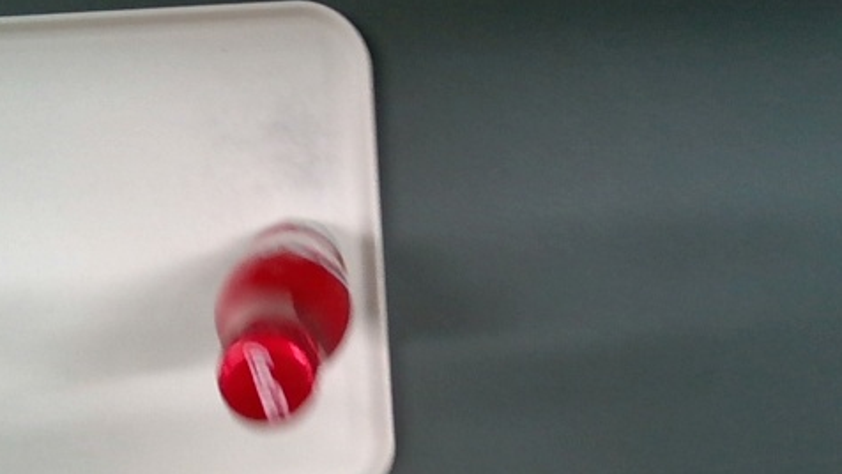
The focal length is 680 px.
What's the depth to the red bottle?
21.0 cm
